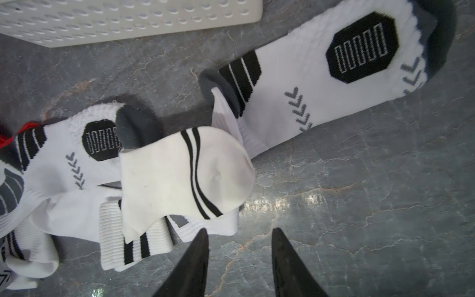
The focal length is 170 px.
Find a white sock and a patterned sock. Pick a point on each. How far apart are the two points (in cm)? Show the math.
White sock: pixel (160, 167), depth ≈ 15.4 cm
Patterned sock: pixel (357, 58), depth ≈ 14.8 cm
Offset in the image plane ≈ 20.0 cm
Depth offset = 15.4 - 14.8 = 0.6 cm
Distance = sqrt(offset in the image plane^2 + depth offset^2) = sqrt(20.0^2 + 0.6^2) = 20.0 cm
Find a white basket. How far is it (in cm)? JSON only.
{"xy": [50, 23], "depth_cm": 15.2}
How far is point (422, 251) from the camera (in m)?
0.164
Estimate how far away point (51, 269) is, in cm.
23.1
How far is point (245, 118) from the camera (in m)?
0.180
